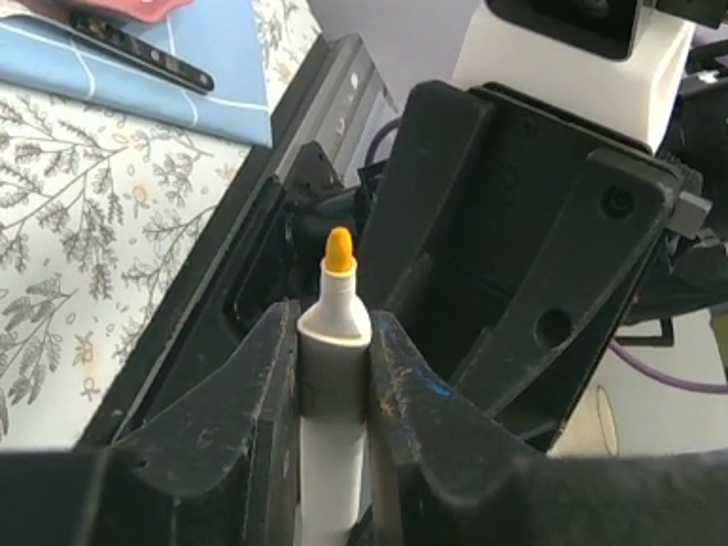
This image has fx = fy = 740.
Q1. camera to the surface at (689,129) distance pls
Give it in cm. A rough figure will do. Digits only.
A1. 24

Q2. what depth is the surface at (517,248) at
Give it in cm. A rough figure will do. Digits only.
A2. 20

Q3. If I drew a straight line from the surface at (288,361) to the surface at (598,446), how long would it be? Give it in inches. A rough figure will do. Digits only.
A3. 31

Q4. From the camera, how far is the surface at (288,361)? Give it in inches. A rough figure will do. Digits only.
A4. 4

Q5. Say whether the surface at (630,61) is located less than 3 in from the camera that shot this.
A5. no

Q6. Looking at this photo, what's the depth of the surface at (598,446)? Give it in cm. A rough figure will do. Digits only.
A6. 83

